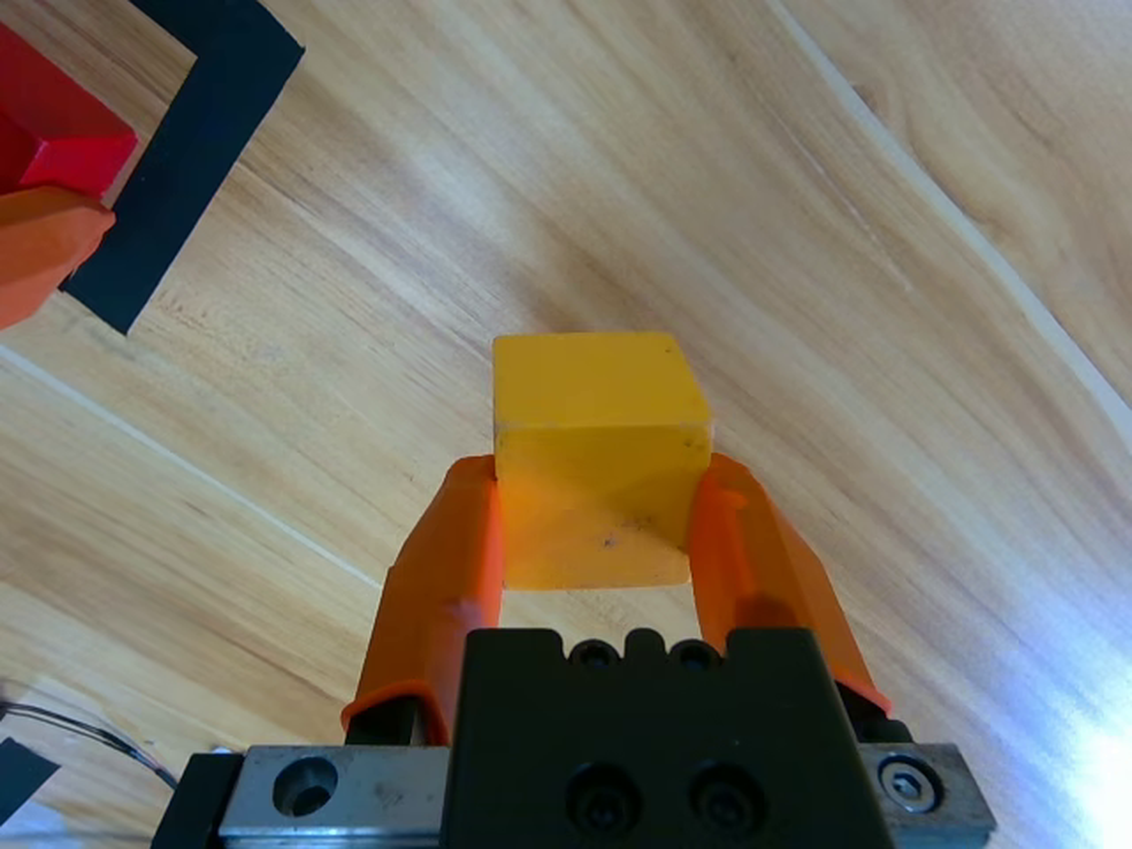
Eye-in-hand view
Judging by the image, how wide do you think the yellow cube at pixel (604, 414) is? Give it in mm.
~40 mm
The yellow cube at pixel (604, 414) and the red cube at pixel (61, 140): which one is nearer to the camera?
The yellow cube
